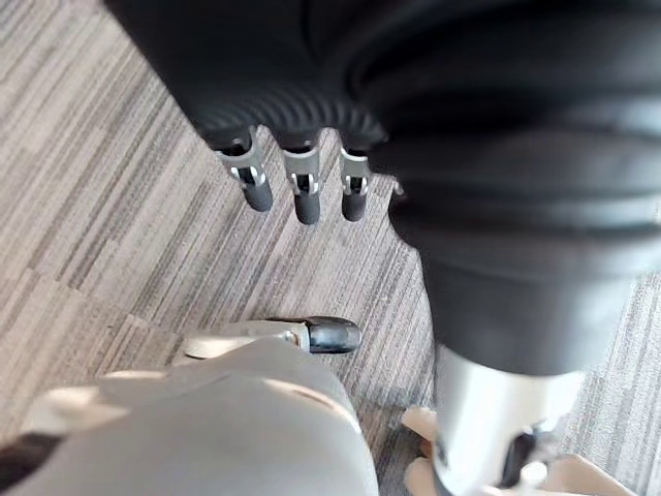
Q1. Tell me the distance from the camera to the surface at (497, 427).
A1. around 10.9 cm

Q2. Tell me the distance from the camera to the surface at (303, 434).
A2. around 13.7 cm

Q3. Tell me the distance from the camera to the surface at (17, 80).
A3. around 55.0 cm

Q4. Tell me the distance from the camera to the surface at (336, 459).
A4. around 13.5 cm

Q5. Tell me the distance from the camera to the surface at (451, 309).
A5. around 8.6 cm

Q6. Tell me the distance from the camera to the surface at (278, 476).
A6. around 11.1 cm

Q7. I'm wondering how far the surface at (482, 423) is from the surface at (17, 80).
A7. around 85.6 cm

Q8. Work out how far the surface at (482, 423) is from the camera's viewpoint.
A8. around 11.1 cm

